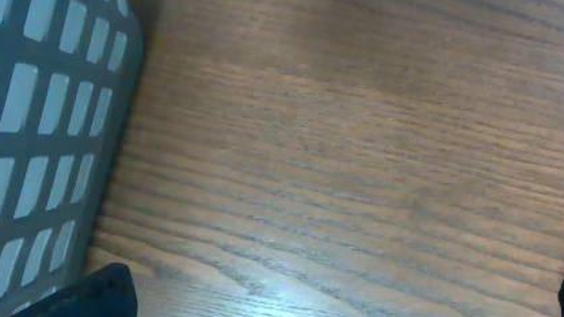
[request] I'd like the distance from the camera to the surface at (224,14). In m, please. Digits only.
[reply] 0.293
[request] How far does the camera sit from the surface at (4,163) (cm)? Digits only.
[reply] 18.2
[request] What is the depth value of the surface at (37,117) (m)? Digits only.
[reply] 0.194
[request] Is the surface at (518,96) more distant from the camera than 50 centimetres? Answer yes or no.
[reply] No
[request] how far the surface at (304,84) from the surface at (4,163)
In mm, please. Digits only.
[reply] 164
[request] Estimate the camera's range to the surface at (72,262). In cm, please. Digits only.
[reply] 27.5
